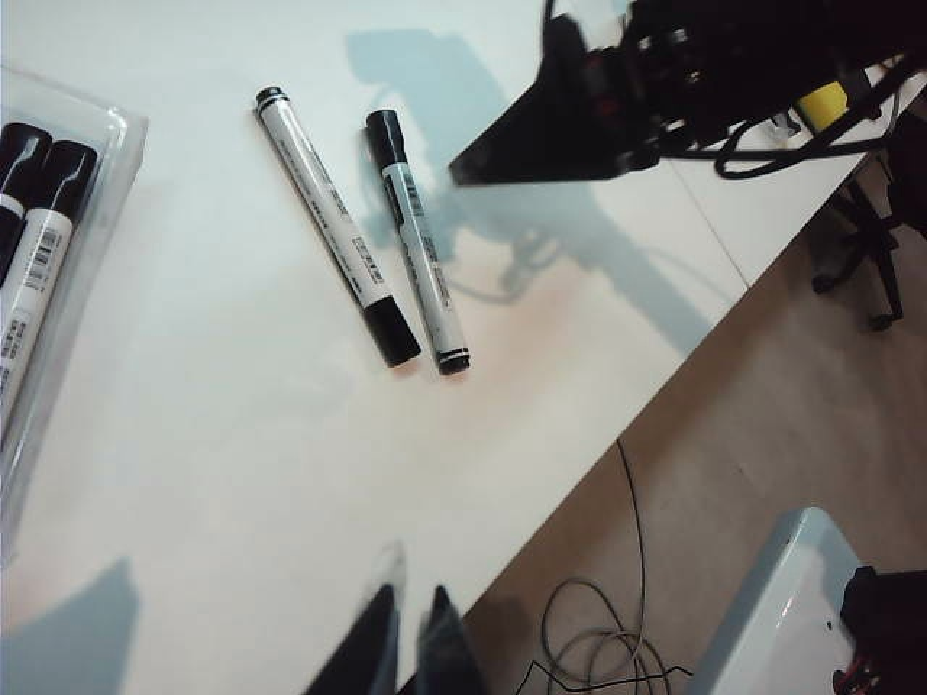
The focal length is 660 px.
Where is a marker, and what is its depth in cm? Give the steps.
Position in the image: (387, 325)
Edges: (265, 89), (406, 360)
Size in the image = √((406 − 265)² + (360 − 89)²) = 305 px
Actual size ≈ 14.3 cm
Depth = focal length × actual size / size in the image = 660 × 14.3 / 305 = 30.9 cm
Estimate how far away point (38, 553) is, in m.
0.21
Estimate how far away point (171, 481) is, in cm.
24.1
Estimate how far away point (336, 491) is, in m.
0.28
